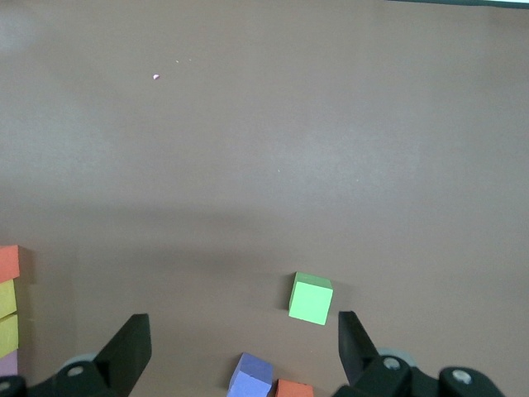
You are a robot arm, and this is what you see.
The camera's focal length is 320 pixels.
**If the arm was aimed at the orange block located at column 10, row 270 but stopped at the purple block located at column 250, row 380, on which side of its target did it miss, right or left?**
right

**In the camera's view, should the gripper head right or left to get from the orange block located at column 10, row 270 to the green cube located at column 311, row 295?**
right

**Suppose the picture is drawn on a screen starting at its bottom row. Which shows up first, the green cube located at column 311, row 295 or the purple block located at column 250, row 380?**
the purple block

